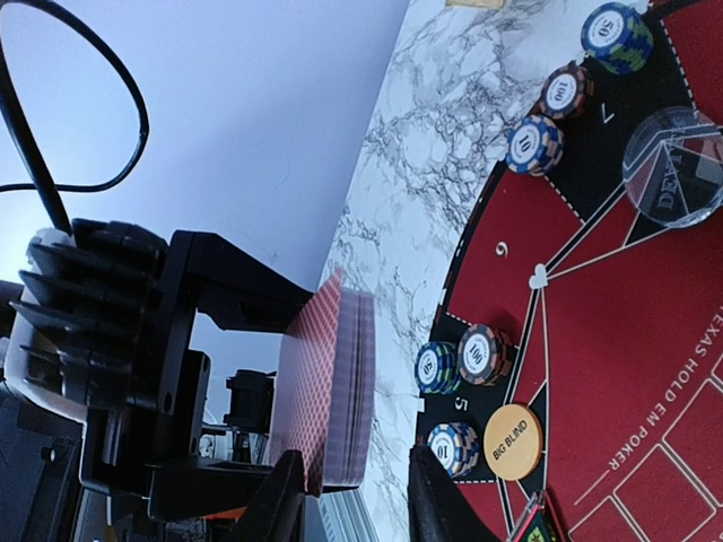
The z-distance from the camera to the surface at (641, 509) is 12.1 centimeters.
From the viewpoint of this photo, the surface at (523, 252) is 24.1 centimeters away.
Of the surface at (320, 433) and the surface at (379, 160), the more distant from the viewpoint is the surface at (379, 160).
The surface at (261, 235) appears at a camera distance of 66.6 centimeters.
The depth at the surface at (380, 234) is 47.4 centimeters.
The distance from the camera to the surface at (103, 28) is 44.7 centimeters.
